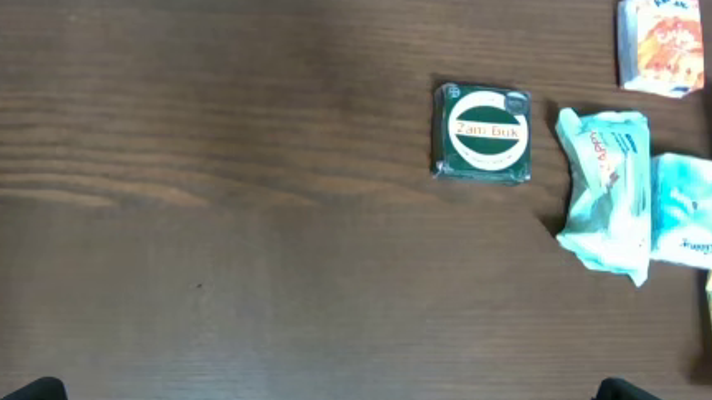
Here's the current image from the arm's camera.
> Who's farther from the camera here, the spot at (43, 58) or the spot at (711, 124)?
the spot at (711, 124)
> What distance separates the spot at (517, 124) from the camera? A rough figure will do. Say it as you would aloud.
thirty-seven centimetres
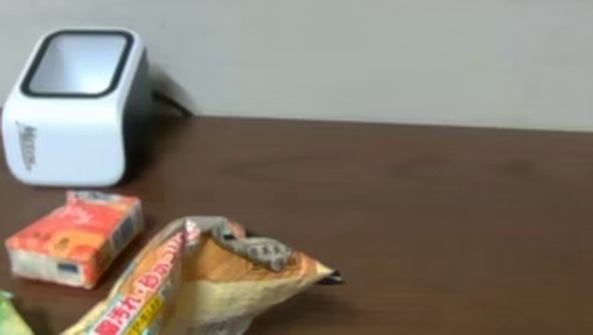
> Who's farther from the camera here, the spot at (69, 42) or the spot at (531, 294)?
the spot at (69, 42)
> What distance separates the spot at (273, 163) from the camera? A rough figure will do. Say it as you would aloud.
fifty-four centimetres
